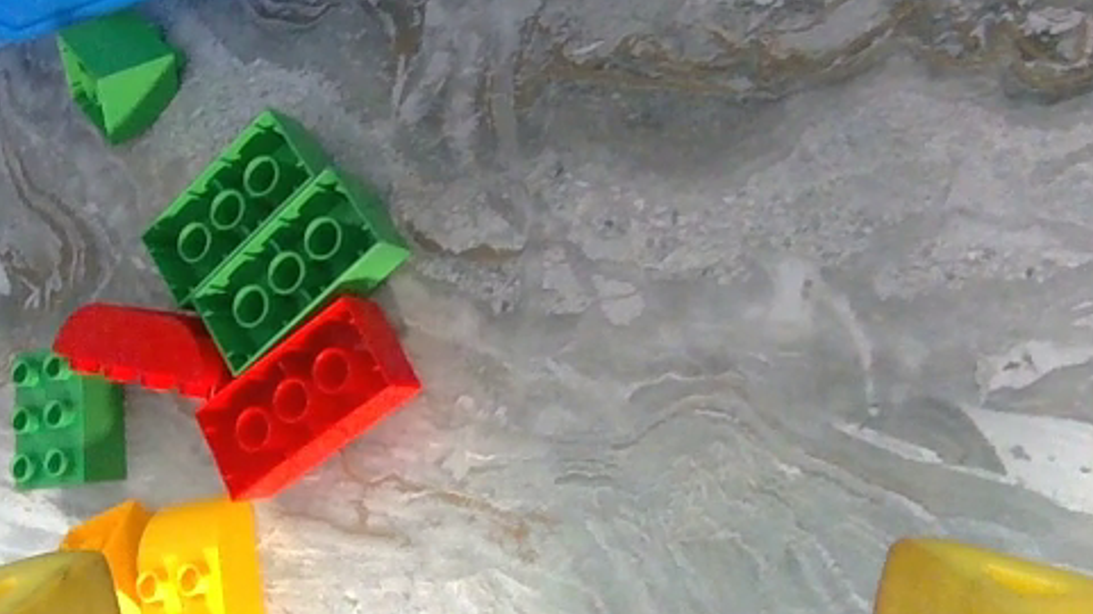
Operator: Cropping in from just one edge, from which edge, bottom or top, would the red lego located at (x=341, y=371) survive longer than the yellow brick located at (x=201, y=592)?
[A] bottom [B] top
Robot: A
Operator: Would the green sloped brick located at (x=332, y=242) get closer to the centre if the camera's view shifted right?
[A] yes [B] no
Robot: B
